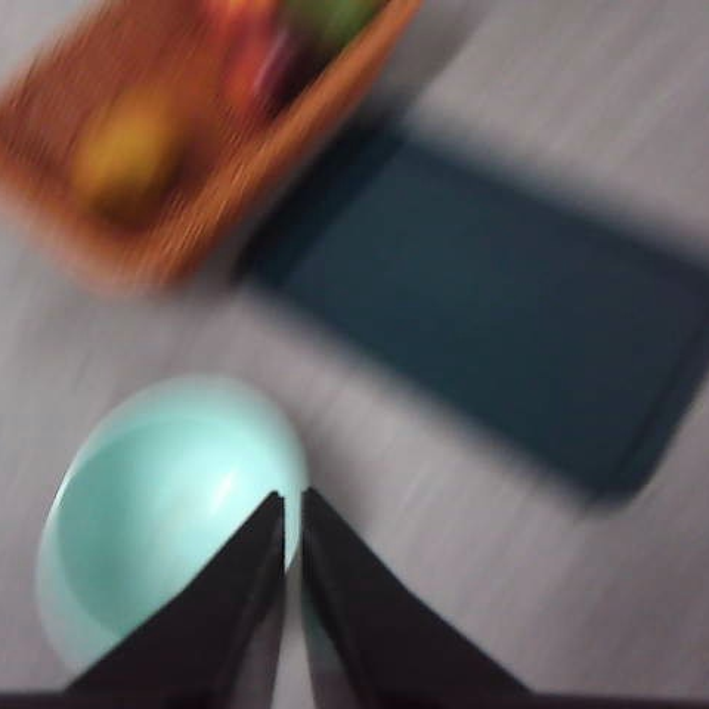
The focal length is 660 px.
The longest measurement of the plate @ (499, 310) is around twenty-seven centimetres.
